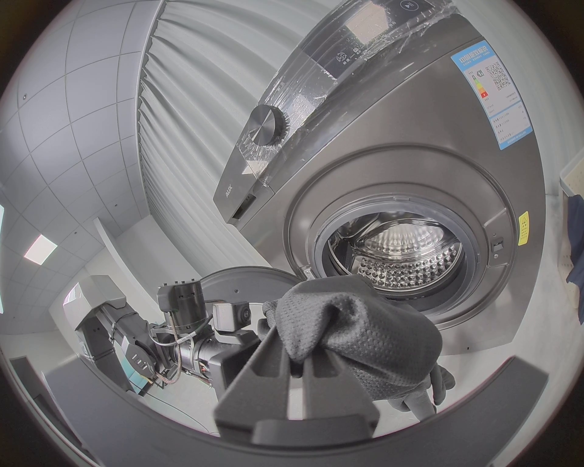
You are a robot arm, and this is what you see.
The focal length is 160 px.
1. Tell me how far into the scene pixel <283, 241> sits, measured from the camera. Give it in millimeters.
366 mm.
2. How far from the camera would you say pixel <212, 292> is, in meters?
0.33 m.
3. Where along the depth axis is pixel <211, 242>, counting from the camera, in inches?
76 in.
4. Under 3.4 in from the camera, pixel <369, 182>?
No.
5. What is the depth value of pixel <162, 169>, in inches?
63 in.
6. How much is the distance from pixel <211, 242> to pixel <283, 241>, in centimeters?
190 cm.
